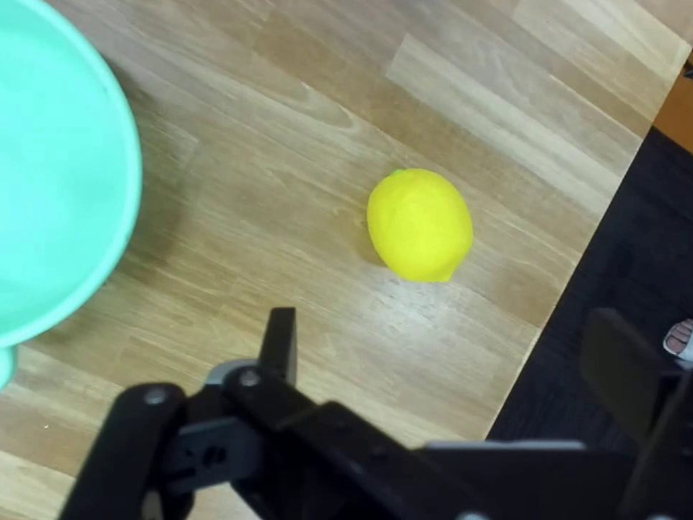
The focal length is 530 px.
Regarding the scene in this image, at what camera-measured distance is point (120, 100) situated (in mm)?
216

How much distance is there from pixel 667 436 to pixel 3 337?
22.8cm

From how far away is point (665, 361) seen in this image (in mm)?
128

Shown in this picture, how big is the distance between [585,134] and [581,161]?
0.054ft

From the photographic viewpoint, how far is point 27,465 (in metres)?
0.273

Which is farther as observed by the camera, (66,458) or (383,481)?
(66,458)

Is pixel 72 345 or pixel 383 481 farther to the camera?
pixel 72 345

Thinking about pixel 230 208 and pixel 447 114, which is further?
pixel 447 114

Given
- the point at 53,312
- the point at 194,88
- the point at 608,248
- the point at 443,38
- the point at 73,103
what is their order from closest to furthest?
the point at 53,312 → the point at 73,103 → the point at 194,88 → the point at 443,38 → the point at 608,248

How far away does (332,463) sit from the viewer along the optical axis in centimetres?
8.4

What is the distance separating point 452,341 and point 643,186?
1.111 meters

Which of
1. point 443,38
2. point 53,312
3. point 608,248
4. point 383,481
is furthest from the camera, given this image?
point 608,248

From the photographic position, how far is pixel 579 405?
4.072 feet

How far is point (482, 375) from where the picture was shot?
1.062 feet

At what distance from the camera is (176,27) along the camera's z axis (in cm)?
27.0

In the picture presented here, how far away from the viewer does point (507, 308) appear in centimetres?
32.3

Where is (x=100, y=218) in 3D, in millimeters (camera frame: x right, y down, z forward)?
(-122, -21, 262)

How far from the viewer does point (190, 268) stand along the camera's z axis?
282 millimetres

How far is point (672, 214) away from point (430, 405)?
1181 mm

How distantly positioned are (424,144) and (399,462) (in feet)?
0.800

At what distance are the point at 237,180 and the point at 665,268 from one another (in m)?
1.267

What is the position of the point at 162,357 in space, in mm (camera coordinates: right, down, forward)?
(-99, 52, 283)

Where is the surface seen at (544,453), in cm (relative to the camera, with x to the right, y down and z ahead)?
(3.5, 3.5, 9.5)
